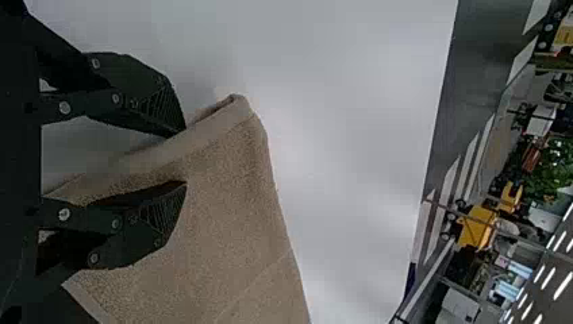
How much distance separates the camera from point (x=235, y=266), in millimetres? roughly 284 millimetres
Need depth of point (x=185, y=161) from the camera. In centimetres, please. roughly 20.6 centimetres
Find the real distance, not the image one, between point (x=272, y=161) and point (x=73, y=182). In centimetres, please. roughly 15.9 centimetres
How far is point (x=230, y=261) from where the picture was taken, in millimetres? roughly 276 millimetres
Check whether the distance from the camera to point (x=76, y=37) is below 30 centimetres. yes
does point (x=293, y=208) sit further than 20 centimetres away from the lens yes
